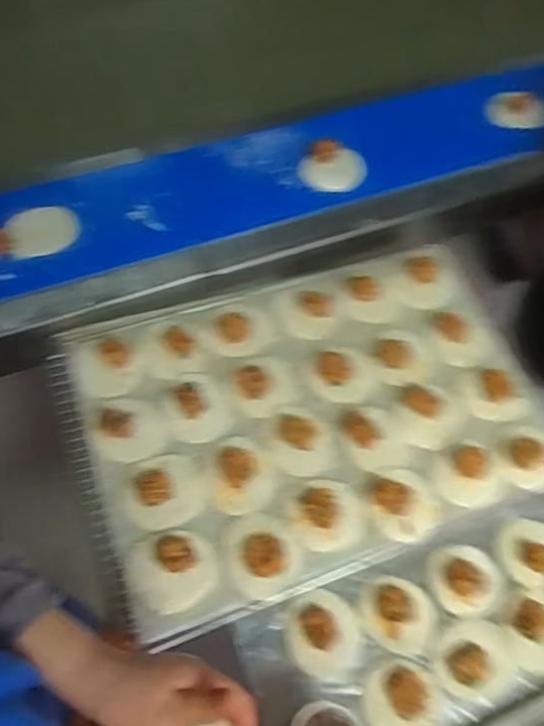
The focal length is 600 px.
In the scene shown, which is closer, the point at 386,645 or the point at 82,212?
the point at 386,645

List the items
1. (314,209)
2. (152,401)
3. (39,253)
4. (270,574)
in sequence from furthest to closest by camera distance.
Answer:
(314,209), (39,253), (152,401), (270,574)

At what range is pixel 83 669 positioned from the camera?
42.6 centimetres

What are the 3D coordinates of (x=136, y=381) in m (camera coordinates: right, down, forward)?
(-0.184, 0.024, 0.802)

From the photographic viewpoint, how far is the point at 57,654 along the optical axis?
42.5 centimetres

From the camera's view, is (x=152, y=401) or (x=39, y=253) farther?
(x=39, y=253)

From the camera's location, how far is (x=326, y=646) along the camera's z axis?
69.9 cm

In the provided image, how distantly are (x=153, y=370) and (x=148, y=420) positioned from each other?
0.074 meters

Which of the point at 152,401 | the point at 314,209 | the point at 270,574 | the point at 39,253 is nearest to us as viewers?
the point at 270,574

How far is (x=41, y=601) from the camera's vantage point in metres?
0.447

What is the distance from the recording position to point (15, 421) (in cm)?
142.8

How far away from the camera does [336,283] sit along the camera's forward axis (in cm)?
89.4

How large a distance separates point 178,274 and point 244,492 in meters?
0.345

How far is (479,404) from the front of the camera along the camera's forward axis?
817mm

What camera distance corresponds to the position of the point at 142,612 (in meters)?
0.670

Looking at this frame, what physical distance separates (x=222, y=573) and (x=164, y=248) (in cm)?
47.6

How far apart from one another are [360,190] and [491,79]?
0.405 meters

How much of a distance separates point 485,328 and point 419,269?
13.1cm

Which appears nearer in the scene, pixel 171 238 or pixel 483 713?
pixel 483 713

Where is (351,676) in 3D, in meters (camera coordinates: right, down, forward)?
(0.091, 0.359, 0.700)

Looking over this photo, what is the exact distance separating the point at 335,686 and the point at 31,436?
1006 millimetres

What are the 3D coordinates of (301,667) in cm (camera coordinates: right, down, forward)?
(3.3, 34.4, 68.7)

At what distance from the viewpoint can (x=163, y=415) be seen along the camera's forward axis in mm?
769
